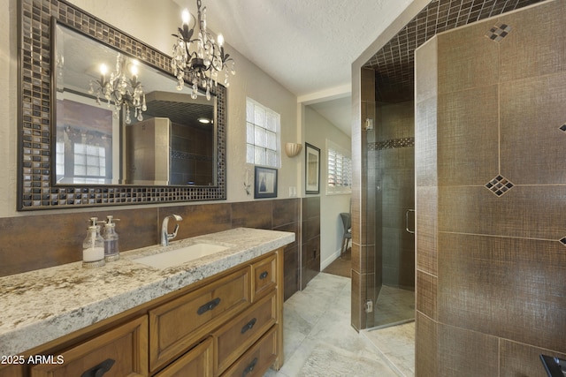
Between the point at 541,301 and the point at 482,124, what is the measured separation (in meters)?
0.85

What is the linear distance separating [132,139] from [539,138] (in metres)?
1.98

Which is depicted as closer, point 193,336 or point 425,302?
point 193,336

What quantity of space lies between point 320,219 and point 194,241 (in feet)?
7.71

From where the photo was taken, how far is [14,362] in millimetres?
542

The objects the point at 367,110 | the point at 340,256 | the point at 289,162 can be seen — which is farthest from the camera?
the point at 340,256

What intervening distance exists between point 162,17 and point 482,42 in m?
1.77

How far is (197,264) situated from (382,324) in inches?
75.7

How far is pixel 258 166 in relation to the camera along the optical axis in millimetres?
2182

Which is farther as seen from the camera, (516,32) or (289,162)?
(289,162)

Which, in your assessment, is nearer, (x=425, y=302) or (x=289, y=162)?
(x=425, y=302)

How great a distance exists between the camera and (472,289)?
1.12m

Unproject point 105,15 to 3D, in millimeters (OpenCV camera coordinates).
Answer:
(-887, -867, 1108)

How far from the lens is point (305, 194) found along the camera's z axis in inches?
117

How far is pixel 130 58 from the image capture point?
1.20 metres

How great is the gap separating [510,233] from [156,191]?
1.84m

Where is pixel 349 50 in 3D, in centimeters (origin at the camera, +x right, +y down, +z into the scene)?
(58, -120, 193)

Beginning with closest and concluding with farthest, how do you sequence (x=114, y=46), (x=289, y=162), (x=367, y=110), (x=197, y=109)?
(x=114, y=46) → (x=197, y=109) → (x=367, y=110) → (x=289, y=162)

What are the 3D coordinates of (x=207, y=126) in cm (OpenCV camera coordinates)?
(-56, -46, 164)

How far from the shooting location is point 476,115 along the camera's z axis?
110 cm

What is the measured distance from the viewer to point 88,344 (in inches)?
25.8

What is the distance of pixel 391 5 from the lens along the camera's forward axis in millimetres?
1447

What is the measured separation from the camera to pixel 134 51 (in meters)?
1.22
